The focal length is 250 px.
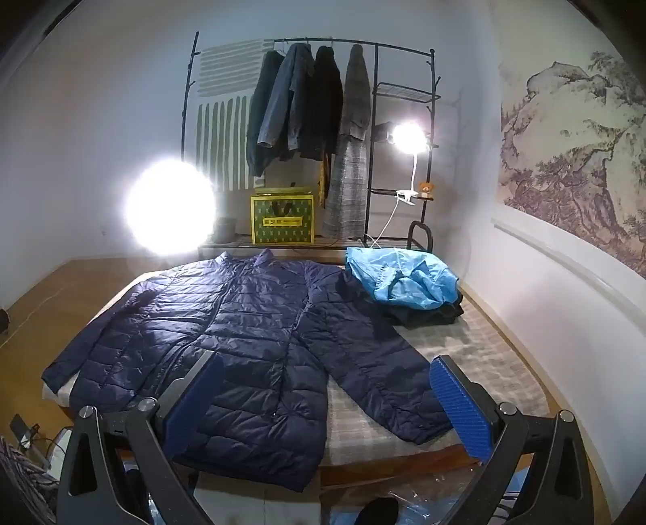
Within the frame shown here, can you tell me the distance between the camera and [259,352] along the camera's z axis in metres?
0.430

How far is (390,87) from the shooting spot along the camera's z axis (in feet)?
3.209

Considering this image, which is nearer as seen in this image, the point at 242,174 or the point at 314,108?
the point at 314,108

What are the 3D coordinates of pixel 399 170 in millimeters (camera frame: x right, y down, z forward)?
(503, -740, 1507)

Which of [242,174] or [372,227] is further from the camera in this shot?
[372,227]

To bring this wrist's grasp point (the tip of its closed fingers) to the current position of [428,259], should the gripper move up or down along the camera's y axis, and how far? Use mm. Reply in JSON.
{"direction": "up", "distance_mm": 104}

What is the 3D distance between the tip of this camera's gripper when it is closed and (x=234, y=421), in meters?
0.274

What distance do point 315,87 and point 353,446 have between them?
122.7 cm

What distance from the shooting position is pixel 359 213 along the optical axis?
1.210m

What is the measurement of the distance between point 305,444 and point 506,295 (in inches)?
49.40

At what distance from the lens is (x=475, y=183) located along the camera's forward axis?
131.3cm

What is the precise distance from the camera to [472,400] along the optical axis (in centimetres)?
7.3

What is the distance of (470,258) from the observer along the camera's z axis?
4.733 ft

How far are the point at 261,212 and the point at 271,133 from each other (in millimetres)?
440

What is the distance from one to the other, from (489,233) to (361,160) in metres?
0.850

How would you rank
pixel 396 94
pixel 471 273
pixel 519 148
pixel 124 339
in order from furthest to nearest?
pixel 471 273, pixel 396 94, pixel 519 148, pixel 124 339

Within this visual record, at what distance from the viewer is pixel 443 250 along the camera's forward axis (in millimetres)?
1856

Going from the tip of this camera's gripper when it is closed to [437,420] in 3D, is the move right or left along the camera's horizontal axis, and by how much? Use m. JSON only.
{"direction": "right", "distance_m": 0.174}

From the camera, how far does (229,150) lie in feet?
3.734

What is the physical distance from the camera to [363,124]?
3.054 feet

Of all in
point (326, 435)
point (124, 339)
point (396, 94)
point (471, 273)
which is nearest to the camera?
point (326, 435)

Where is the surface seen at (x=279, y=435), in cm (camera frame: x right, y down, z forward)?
(-6.3, 21.4, 29.1)

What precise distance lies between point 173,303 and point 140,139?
177.2 centimetres

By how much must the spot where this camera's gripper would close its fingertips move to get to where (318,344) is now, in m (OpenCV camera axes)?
(-0.014, 0.088, 0.345)

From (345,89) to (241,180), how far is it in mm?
720

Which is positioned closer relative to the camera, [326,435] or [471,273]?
[326,435]

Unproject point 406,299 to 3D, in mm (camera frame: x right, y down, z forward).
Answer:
(191, 46, 560)
